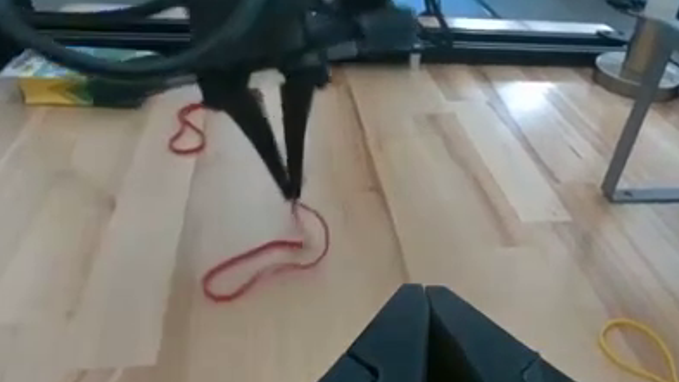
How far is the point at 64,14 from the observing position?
0.625 meters

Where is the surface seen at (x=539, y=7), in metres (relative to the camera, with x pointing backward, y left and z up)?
(-3.245, -1.181, 1.075)

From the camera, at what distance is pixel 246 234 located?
0.367 m

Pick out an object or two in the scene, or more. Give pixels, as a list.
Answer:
- band (268, 263)

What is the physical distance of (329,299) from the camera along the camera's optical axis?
1.047ft

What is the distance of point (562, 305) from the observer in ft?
1.055

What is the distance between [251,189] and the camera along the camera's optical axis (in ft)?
1.346

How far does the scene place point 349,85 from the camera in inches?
22.79

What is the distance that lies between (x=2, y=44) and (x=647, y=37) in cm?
66.5

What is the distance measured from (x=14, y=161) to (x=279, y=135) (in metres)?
0.197

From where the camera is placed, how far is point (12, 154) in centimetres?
43.5

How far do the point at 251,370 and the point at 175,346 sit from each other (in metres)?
0.042

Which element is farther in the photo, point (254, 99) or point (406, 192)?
point (406, 192)

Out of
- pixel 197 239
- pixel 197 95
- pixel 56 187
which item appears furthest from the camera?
pixel 197 95

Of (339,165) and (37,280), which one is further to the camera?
(339,165)

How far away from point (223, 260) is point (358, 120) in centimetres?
21.9

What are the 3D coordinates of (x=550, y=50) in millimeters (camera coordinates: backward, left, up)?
(-663, -254, 168)

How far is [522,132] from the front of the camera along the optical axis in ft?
1.682
